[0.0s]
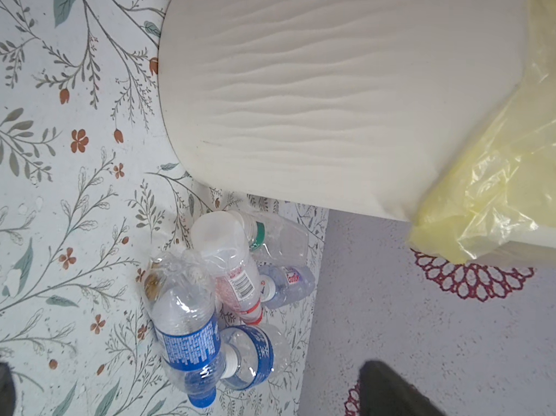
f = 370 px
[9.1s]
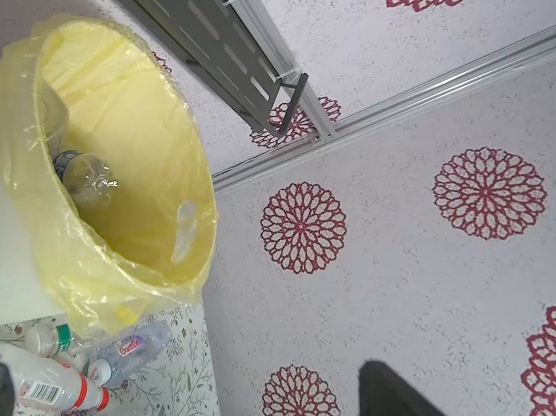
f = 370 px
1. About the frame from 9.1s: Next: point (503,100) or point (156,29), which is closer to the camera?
Point (156,29).
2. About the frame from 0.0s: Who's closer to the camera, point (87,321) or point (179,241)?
Point (87,321).
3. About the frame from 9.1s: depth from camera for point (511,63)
81.4 cm.
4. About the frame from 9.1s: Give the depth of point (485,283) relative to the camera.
79.4 cm.
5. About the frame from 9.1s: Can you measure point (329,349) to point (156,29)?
72.2 cm.
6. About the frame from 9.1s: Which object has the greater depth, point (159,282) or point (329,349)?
Point (329,349).
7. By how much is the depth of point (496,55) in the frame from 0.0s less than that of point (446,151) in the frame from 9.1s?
63.9 cm.
